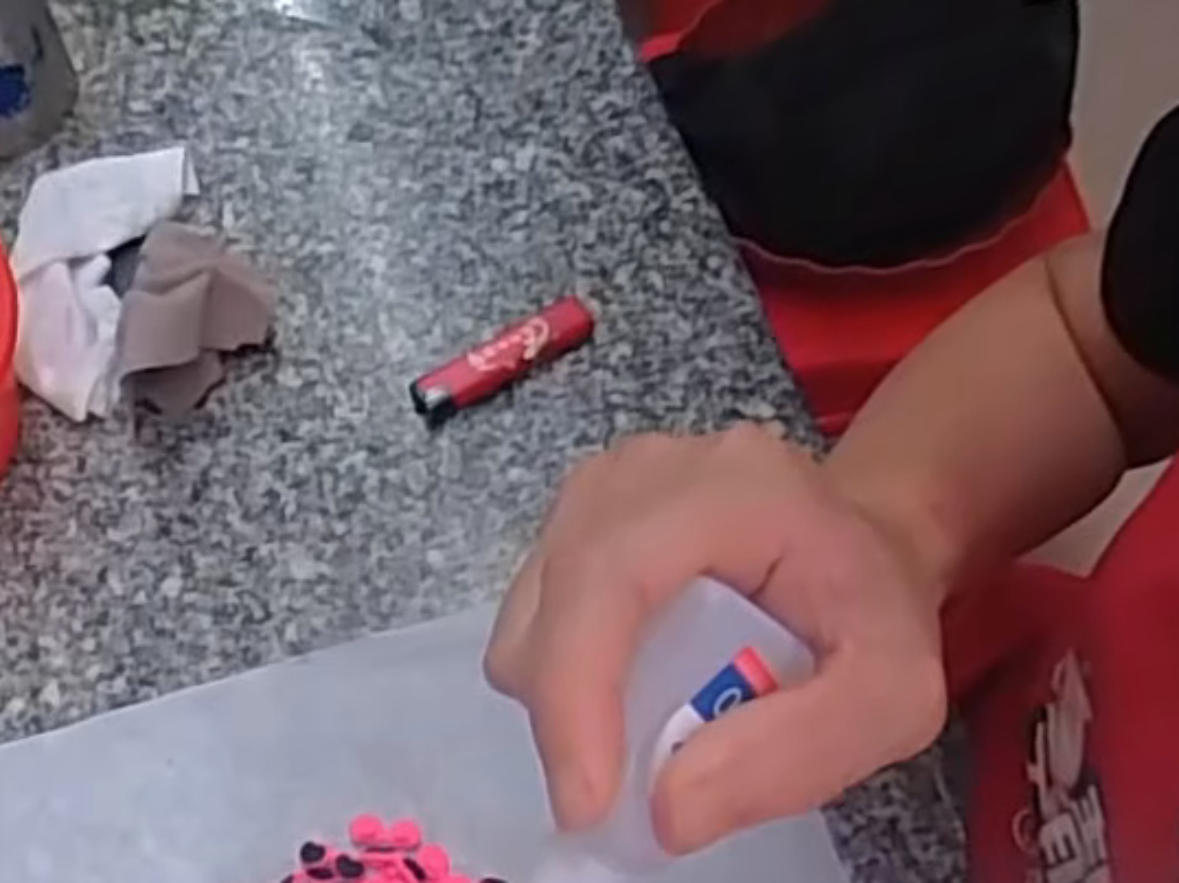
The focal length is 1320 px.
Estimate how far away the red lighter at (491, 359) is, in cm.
51.8
